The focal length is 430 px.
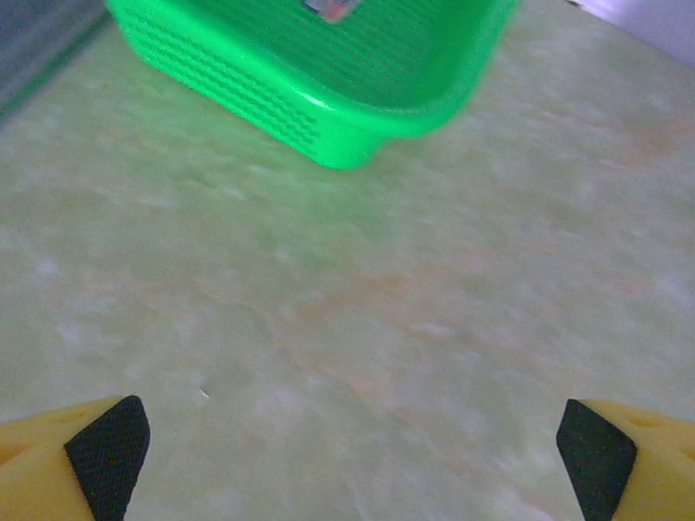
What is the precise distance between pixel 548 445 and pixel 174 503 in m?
0.22

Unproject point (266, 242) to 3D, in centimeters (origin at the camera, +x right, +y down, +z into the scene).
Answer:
(-5.2, -1.1, 27.4)

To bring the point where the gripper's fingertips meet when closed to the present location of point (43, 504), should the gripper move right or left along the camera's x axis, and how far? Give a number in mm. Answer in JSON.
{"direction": "left", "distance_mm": 48}

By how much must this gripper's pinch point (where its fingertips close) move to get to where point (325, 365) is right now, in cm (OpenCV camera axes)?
(-1.4, 3.2, 15.7)

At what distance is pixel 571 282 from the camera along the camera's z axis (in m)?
0.32

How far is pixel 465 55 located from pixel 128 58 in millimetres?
233

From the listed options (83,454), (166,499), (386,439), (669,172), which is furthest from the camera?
(669,172)

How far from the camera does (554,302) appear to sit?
1.020ft

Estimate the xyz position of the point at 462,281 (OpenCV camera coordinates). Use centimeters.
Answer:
(8.0, 1.5, 29.8)

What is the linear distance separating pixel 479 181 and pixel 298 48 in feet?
0.59

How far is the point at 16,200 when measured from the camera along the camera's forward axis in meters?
0.24

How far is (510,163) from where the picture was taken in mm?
354

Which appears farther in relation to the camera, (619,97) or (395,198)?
(619,97)

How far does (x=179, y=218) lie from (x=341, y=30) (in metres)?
0.21

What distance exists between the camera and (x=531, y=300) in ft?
1.00

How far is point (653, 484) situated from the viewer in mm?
73

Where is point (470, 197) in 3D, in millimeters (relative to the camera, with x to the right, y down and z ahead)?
(95, -49, 330)

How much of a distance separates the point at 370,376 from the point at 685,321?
267 millimetres

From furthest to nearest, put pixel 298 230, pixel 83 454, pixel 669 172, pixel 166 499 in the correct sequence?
pixel 669 172
pixel 298 230
pixel 166 499
pixel 83 454

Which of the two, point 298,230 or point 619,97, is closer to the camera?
point 298,230

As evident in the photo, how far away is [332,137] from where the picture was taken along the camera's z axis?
10.05 inches

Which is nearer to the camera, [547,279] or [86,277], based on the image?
[86,277]

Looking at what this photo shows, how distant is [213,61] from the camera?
24.9 centimetres

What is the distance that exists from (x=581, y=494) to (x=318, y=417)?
0.544 ft

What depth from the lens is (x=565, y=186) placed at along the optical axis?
360 millimetres

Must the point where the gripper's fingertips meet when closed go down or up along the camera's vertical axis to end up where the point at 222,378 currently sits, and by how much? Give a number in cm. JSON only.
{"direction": "down", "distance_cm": 3.6}

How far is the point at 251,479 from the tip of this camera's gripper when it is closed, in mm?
159
